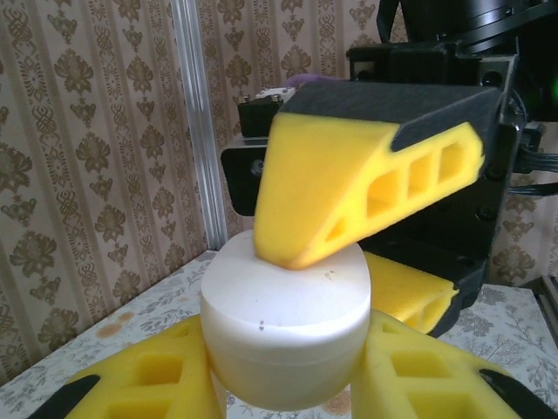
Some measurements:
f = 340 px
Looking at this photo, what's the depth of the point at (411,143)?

About 74 millimetres

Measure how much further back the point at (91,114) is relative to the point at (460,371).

About 540 millimetres

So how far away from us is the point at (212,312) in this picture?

About 69 millimetres

